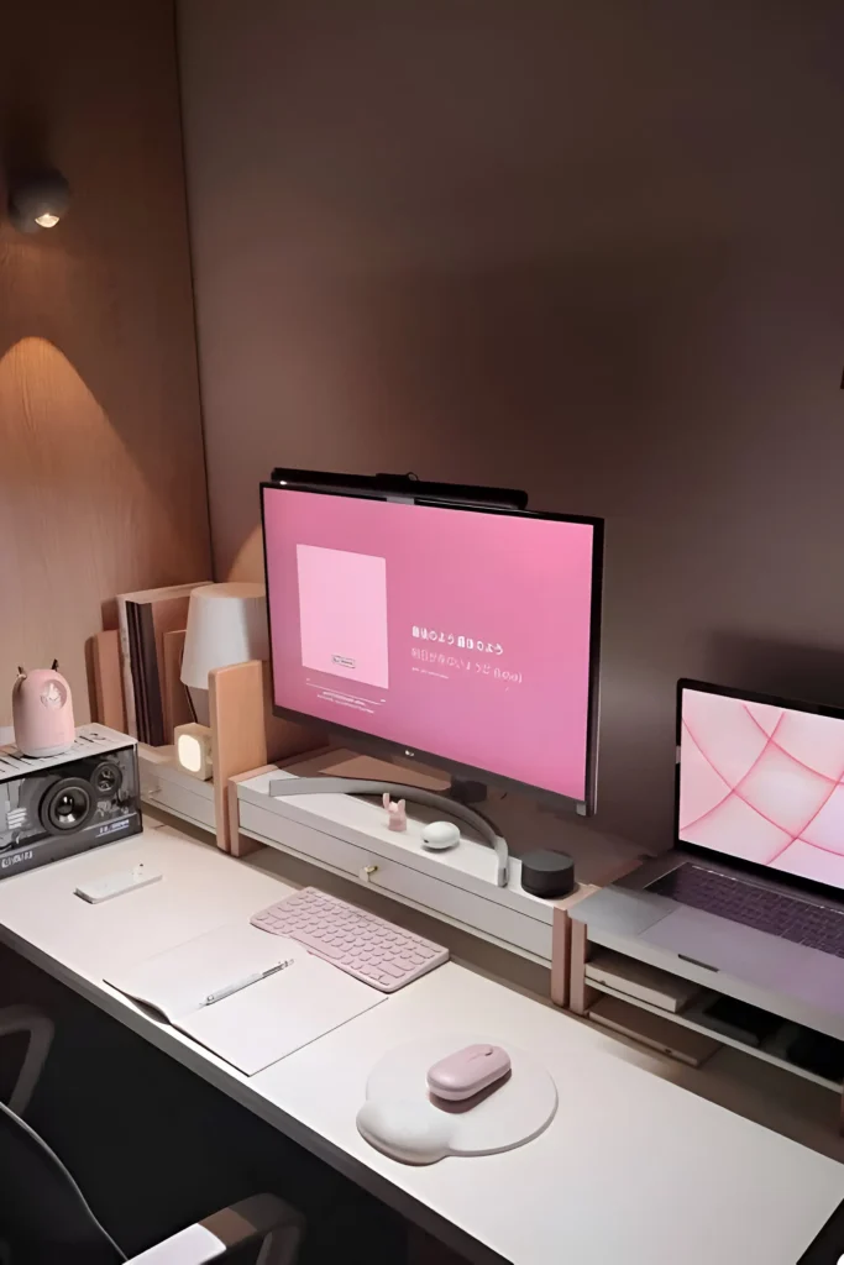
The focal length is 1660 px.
- Guess the length of the wooden bookend near (246, 735). Use centimeters.
- About 29 centimetres.
- Report the depth value at the small table lamp near (221, 635). Use centimeters.
- About 258 centimetres.
- What's the actual width across the computer monitor near (439, 633)? Use centimeters.
- About 50 centimetres.
- Compare the depth of the wooden bookend near (246, 735) and the white pen near (246, 982). Which is farther?
- The wooden bookend.
- Give your best guess for how wide the wooden bookend near (246, 735) is. Use centimeters.
- About 17 centimetres.
